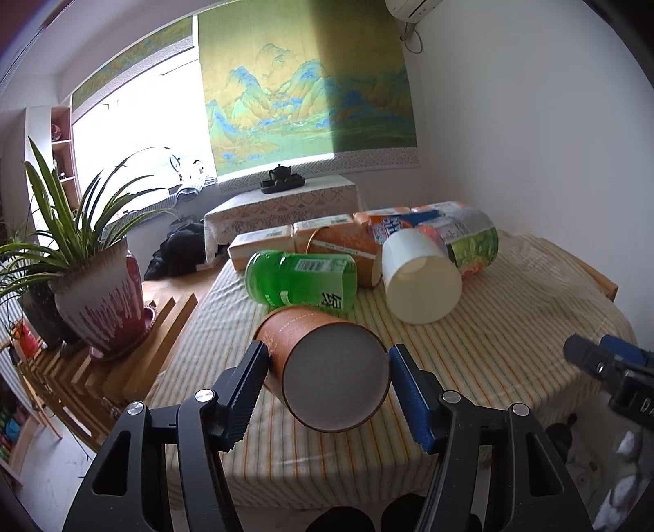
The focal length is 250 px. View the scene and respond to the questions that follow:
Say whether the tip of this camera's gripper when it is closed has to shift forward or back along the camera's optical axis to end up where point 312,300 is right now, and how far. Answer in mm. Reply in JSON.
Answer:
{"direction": "forward", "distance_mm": 125}

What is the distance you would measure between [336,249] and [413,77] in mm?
1854

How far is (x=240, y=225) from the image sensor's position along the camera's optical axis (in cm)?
107.5

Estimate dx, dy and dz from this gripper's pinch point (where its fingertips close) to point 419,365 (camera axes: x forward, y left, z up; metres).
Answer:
(0.061, -0.077, -0.038)

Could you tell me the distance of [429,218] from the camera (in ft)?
1.14

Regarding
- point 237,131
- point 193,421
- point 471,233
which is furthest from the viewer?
point 237,131

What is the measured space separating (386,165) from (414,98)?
58.7cm

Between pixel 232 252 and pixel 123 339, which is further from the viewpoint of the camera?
pixel 232 252

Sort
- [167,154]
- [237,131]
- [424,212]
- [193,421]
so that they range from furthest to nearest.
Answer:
[167,154] → [237,131] → [424,212] → [193,421]

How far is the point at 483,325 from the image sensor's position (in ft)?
0.70

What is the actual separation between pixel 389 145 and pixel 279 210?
1065mm

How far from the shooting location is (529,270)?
280 mm

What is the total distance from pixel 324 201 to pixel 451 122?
1.01 m

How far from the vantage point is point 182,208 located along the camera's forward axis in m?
1.64

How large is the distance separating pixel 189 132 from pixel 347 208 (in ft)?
5.32

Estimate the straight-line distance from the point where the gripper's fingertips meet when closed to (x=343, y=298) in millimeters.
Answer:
116

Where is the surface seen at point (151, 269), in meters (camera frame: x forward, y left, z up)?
(1.326, 1.140, 0.060)

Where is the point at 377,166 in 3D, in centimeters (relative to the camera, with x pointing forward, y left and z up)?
(165.1, -35.1, 80.1)

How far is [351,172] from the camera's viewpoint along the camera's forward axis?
166.2 centimetres

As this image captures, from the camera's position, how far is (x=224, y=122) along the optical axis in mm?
1405

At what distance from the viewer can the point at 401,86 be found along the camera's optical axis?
136.2 cm

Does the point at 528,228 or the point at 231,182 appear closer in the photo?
the point at 528,228

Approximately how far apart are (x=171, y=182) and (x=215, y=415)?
2.80 metres

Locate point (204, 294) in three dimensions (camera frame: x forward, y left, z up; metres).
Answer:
(1.035, 0.560, -0.071)

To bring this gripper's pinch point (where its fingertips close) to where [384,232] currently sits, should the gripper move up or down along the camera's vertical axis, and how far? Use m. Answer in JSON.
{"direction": "up", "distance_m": 0.101}

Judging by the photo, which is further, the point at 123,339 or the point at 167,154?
the point at 167,154

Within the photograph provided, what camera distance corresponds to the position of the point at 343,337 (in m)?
0.11
